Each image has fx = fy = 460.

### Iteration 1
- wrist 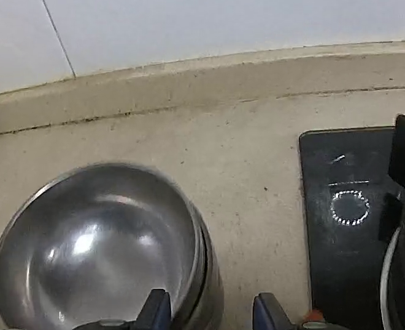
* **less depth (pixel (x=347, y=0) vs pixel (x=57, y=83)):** pixel (x=347, y=0)

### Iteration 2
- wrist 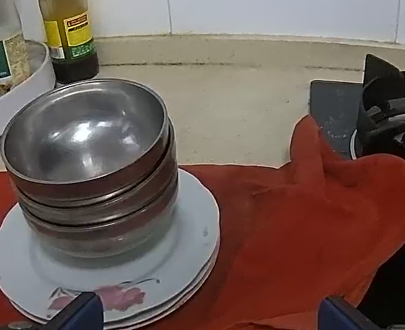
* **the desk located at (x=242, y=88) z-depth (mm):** 589
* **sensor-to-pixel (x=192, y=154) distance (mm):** 472
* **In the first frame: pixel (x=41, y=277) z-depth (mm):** 215
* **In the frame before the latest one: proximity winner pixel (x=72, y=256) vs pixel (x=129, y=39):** pixel (x=72, y=256)
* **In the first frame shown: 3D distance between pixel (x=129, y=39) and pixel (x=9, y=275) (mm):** 257
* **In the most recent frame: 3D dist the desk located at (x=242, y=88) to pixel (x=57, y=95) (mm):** 314
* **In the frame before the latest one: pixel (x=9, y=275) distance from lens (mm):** 204
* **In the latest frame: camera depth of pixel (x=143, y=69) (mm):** 665
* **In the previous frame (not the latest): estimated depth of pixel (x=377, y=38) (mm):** 379
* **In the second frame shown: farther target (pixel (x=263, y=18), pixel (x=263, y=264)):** pixel (x=263, y=18)
